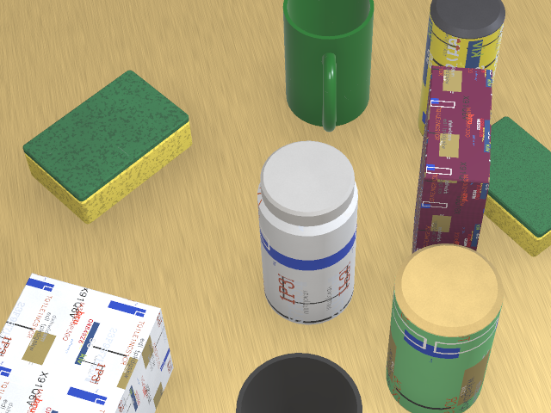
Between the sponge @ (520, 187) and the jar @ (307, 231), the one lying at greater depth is the sponge.
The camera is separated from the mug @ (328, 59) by 87.3 cm.
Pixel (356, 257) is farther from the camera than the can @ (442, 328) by 17.4 cm.
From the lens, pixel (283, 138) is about 94.4 cm away.
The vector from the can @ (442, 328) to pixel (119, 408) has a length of 20.2 cm.
